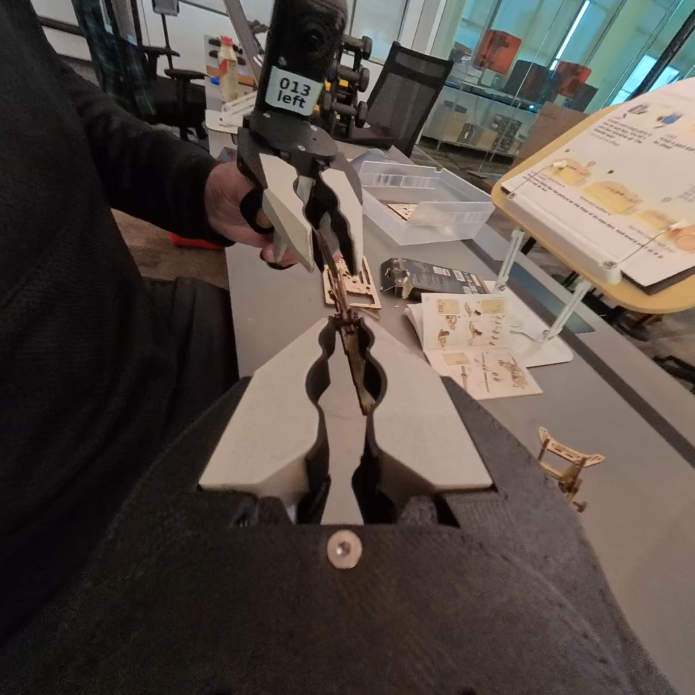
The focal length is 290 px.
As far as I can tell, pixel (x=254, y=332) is 0.382m from the camera.
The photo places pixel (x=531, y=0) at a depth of 3.931m.
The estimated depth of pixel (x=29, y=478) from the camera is 0.147m.
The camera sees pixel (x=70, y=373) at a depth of 0.169m.
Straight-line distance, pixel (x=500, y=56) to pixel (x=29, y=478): 6.295m.
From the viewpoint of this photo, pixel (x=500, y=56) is 4.171m away.
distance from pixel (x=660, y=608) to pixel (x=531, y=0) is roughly 6.516m
